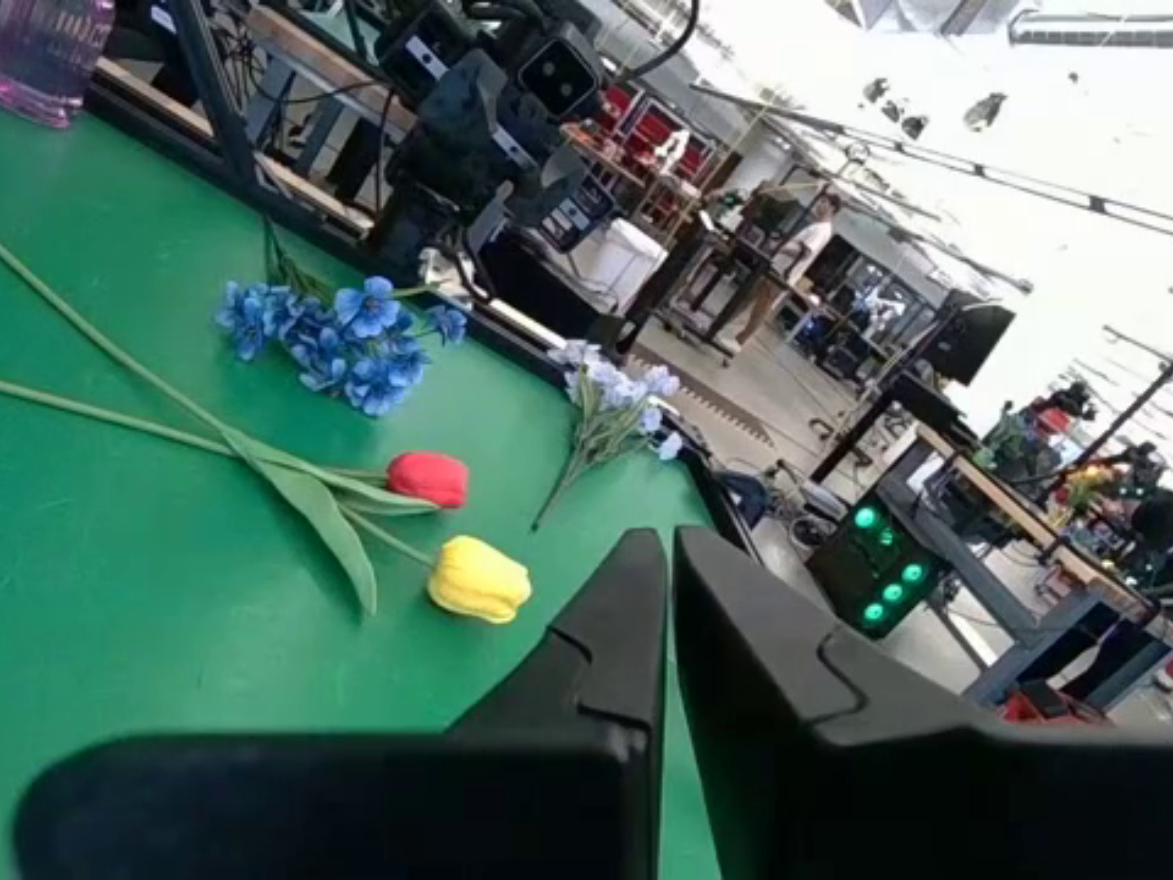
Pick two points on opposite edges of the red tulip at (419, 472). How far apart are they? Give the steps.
Actual span ≈ 4.4 cm
Opposite edges: (391, 464), (468, 488)
Apparent span = √((468 − 391)² + (488 − 464)²) = 81 px
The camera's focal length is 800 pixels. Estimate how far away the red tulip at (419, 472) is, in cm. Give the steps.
Depth = focal length × actual span / apparent span = 800 × 4.4 / 81 = 43.5 cm
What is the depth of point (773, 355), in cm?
554.7
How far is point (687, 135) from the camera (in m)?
5.475
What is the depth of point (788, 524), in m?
4.062
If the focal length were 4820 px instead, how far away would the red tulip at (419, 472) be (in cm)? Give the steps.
Depth = focal length × actual span / apparent span = 4820 × 4.4 / 81 = 261.8 cm
